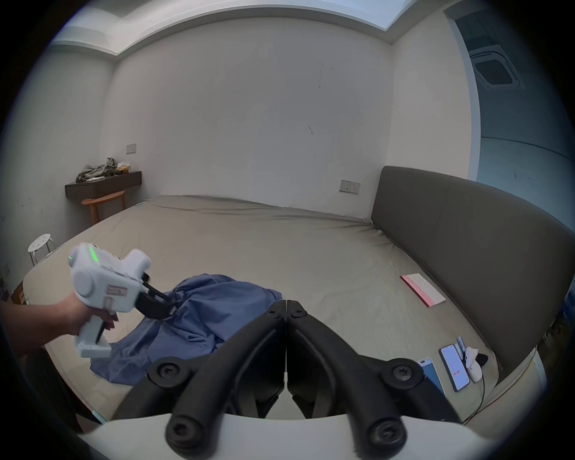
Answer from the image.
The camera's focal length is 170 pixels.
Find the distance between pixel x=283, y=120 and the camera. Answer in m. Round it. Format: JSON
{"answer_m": 1.13}

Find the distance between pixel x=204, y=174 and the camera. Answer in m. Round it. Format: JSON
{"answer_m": 1.29}

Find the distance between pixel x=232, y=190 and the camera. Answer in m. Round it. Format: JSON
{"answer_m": 1.35}

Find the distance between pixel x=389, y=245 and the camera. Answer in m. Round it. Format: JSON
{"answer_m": 0.96}

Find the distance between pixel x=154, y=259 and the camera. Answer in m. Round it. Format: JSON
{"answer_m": 0.52}

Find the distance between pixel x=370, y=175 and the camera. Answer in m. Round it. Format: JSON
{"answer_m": 1.29}

